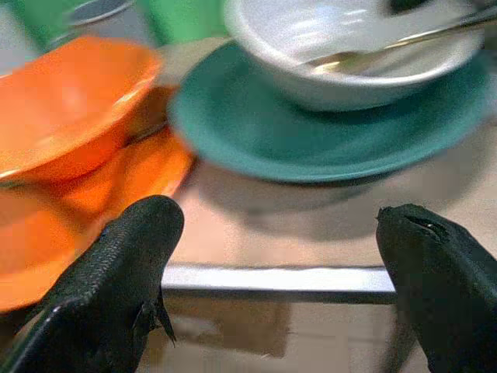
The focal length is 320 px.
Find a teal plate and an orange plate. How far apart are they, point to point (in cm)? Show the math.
Teal plate: at (237, 122), depth ≈ 25.6 cm
Orange plate: at (70, 104), depth ≈ 31.0 cm
Offset across the image ≈ 17.0 cm
Depth offset = 31.0 − 25.6 = 5.4 cm
Total distance = √(offset across the image² + depth offset²) = √(17.0² + 5.4²) = 17.8 cm
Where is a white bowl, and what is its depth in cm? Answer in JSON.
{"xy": [283, 34], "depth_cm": 29.0}
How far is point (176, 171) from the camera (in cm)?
23.2
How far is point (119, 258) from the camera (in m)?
0.064
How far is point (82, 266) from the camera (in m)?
0.062
